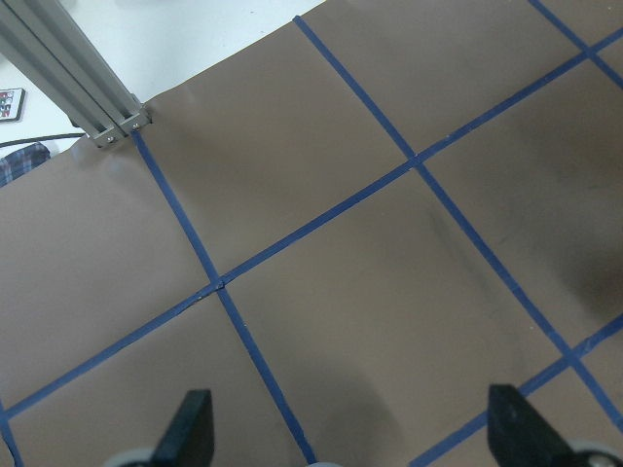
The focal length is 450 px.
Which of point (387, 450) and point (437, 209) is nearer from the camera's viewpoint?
point (387, 450)

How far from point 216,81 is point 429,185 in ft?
0.905

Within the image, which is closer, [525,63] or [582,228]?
[582,228]

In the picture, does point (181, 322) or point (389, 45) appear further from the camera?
point (389, 45)

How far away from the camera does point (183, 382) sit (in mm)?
430

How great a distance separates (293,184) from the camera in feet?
1.584

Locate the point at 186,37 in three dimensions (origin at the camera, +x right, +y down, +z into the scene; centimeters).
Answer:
(-18.3, -28.3, 65.3)

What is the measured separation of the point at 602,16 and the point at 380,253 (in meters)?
0.380

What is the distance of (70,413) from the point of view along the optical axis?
43.1cm

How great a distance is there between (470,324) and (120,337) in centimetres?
34.0

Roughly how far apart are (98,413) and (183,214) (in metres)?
0.209

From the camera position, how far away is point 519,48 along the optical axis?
0.508 m

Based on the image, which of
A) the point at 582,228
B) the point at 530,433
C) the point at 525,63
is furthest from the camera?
the point at 525,63

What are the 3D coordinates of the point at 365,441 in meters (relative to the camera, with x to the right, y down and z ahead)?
(0.046, 0.183, 0.400)

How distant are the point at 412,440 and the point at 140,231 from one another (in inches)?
13.33

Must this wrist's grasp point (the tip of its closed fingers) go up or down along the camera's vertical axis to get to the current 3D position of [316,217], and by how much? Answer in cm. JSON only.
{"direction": "up", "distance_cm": 7.4}

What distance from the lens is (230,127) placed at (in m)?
0.513

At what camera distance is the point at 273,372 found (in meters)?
0.425

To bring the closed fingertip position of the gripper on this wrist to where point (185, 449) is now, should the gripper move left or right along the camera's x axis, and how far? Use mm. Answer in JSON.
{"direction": "left", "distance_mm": 44}

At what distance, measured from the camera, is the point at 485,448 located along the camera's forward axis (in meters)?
0.389

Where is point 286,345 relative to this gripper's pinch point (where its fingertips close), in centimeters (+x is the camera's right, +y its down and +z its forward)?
(-3.7, 4.9, 27.1)

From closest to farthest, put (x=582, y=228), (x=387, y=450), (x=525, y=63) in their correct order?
(x=387, y=450) → (x=582, y=228) → (x=525, y=63)

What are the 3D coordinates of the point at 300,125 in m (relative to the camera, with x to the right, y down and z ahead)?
(-0.015, -0.120, 0.504)

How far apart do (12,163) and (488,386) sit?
2.016 ft

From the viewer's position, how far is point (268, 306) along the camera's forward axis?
0.445 meters

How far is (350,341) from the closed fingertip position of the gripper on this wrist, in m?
0.271

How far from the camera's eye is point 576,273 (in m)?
0.427
